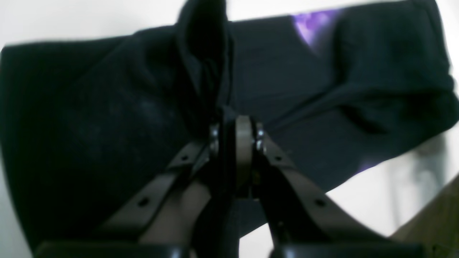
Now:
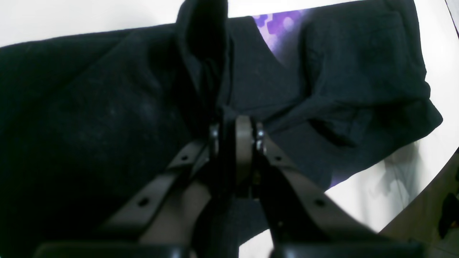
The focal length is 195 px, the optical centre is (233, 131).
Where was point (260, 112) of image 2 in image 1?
[296, 98]
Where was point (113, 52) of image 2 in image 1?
moved
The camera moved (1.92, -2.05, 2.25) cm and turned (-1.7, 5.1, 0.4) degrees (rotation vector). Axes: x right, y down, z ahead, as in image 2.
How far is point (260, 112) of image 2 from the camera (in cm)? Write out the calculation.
In image 1: (296, 98)
Lens distortion: small
With the camera's turn undone = (296, 98) rotated by (1.7, -5.1, -0.4) degrees = (277, 93)
Shift in y = 93 - 112 = -19 px
Pixels from centre = 93 - 131 = -38 px
Depth = (focal length * move down - pixels from centre * move ahead) / shift = (195 * (-2.05) - (-38) * 2.25) / (-19) = (-399.75 - (-85.5)) / (-19) = -314.25 / (-19) = 16.5 cm
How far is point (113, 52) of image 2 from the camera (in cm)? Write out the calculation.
In image 1: it moved, so can't triangulate
Estimated depth ~ 12.8 cm
